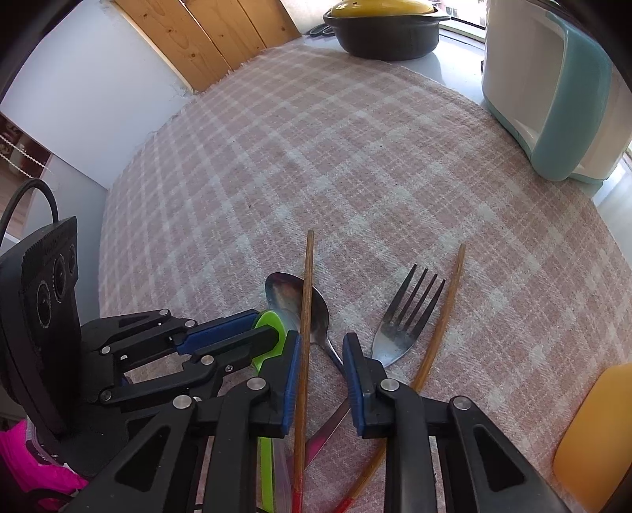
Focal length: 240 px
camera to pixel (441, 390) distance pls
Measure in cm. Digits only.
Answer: 11.4
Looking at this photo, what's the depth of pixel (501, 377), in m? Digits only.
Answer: 0.103
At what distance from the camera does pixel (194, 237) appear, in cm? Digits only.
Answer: 21.1
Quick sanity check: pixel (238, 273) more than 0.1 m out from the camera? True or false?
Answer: true
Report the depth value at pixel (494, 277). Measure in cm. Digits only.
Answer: 12.1
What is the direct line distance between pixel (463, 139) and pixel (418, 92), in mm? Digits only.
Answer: 84
